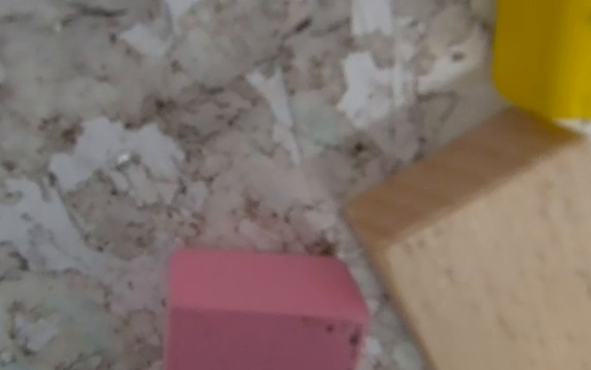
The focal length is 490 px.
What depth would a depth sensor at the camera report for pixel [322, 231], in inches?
3.3 inches.
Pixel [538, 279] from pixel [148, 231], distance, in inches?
2.2 inches.
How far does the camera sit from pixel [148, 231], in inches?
3.1 inches.
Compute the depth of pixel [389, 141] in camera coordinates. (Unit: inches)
3.2 inches.
